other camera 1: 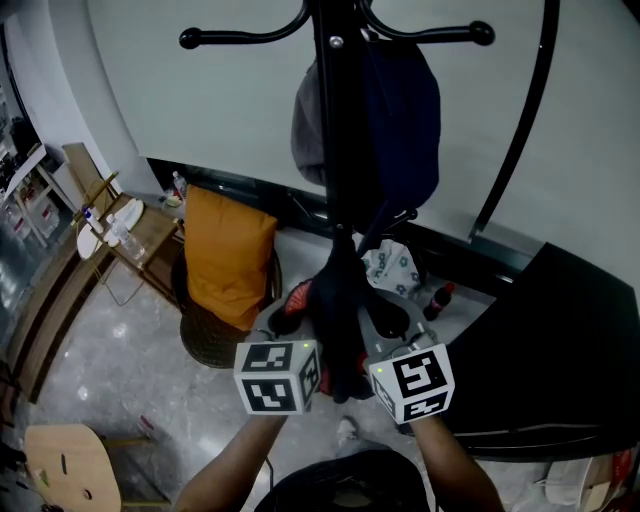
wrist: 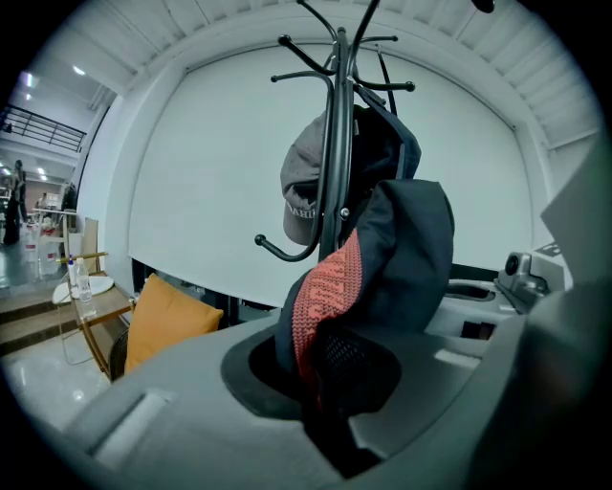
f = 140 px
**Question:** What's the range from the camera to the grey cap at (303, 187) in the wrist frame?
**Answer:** 22.6 cm

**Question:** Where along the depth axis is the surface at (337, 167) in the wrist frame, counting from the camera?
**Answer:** 17.6 cm

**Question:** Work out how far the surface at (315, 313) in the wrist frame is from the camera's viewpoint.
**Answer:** 7.3 cm

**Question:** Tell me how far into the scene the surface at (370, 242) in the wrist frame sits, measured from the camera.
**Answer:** 9.5 cm

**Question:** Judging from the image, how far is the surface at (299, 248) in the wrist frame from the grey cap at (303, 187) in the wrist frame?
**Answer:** 36.4 cm

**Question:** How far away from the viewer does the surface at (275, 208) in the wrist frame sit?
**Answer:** 57.6 cm

